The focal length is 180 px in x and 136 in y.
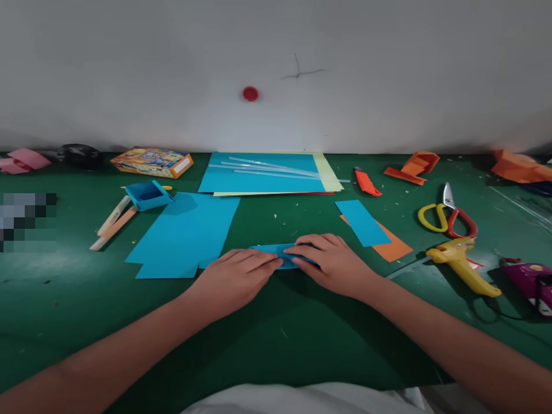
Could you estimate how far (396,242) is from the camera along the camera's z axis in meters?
0.351

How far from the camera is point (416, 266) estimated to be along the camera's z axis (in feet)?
1.044

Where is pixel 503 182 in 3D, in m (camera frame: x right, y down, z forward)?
(0.646, -0.092, 0.507)

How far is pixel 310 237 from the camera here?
307 mm

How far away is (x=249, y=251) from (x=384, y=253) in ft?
0.820

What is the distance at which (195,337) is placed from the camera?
0.232 m

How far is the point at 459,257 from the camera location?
1.008 ft

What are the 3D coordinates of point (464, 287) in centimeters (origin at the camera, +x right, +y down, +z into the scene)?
(31.3, 17.8, 29.4)

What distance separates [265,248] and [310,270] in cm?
9.3

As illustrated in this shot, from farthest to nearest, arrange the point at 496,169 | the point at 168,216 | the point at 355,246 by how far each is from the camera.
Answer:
the point at 496,169 > the point at 168,216 > the point at 355,246

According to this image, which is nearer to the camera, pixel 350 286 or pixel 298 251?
pixel 350 286

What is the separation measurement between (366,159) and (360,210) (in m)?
0.272

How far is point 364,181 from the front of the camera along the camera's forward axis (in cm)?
45.6

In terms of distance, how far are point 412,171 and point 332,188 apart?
23.2 cm

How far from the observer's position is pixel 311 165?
0.517m

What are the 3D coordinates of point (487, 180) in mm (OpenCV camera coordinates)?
(606, -102, 511)

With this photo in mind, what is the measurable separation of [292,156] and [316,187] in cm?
17.9

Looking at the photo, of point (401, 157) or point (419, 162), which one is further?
point (401, 157)

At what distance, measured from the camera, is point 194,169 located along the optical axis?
1.603 feet

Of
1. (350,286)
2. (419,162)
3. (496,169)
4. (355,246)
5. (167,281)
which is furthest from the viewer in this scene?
(496,169)

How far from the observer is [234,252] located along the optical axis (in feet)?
0.895

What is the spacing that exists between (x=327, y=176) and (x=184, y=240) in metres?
0.384
